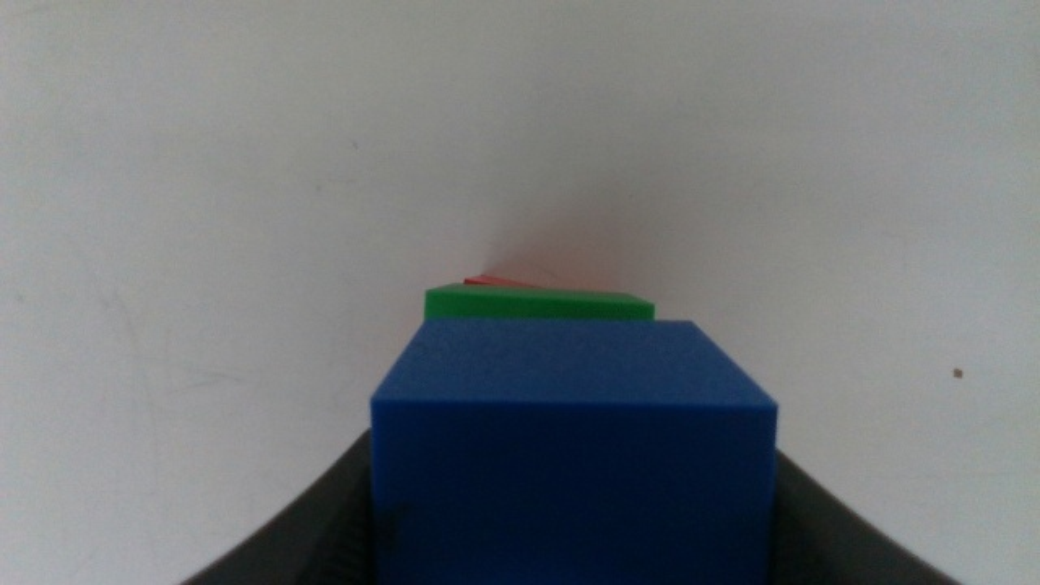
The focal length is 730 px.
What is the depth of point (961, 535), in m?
0.259
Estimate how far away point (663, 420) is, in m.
0.103
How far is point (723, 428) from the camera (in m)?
0.104
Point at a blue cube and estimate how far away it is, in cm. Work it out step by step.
Pixel: (567, 439)
Opposite edges: (372, 451), (774, 451)
Size in the image = 774 - 372 = 402 px
Actual size ≈ 5.6 cm
Distance = focal length · actual size / size in the image = 730 · 5.6 / 402 = 10.2 cm
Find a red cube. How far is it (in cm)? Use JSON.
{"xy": [501, 281], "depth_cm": 24.3}
